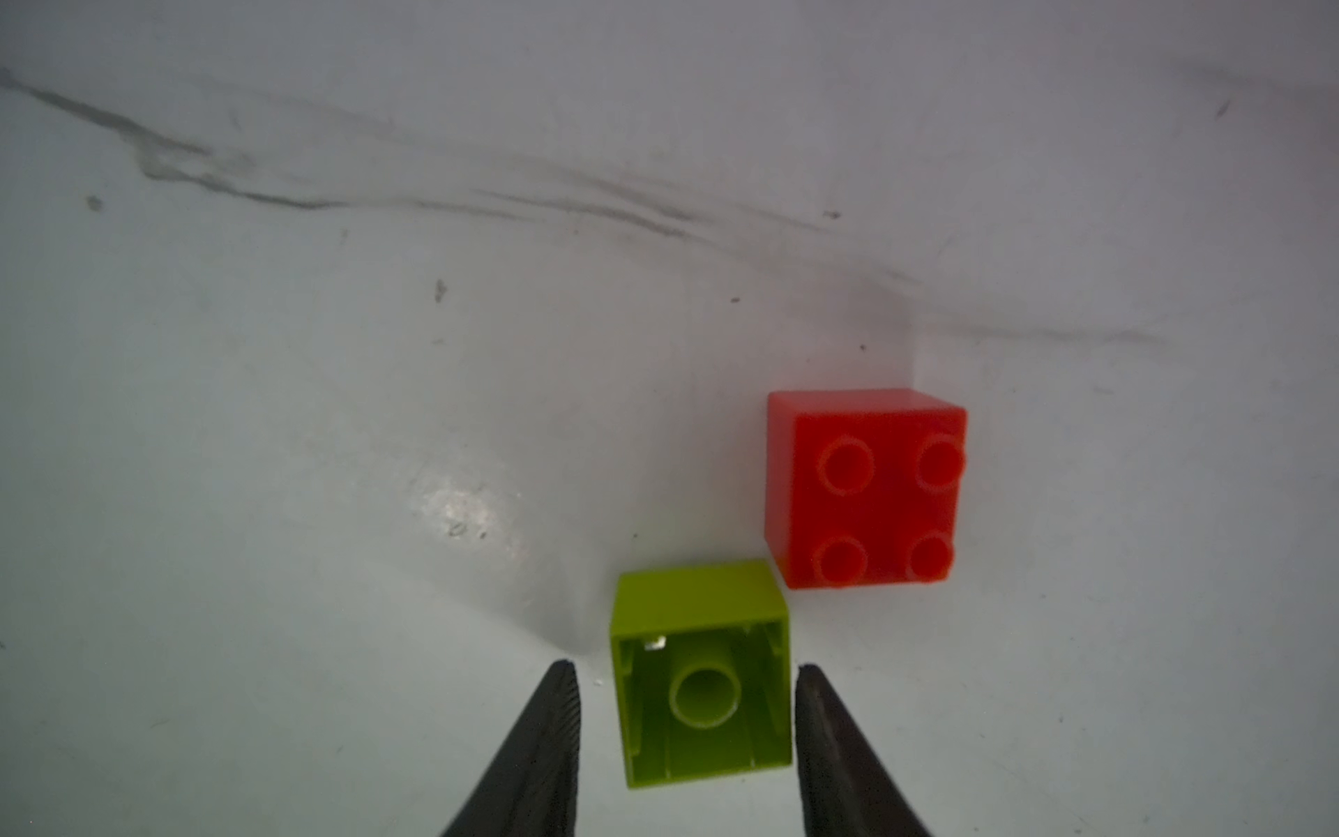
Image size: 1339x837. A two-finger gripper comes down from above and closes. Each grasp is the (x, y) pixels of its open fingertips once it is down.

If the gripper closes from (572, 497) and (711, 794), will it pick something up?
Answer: Yes

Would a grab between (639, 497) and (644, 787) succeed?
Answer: Yes

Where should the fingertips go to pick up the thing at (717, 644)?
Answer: [[566, 663], [825, 636]]

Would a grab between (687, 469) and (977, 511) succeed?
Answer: Yes

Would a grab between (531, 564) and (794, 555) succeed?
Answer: No

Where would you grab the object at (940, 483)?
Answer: [[832, 651], [852, 252]]

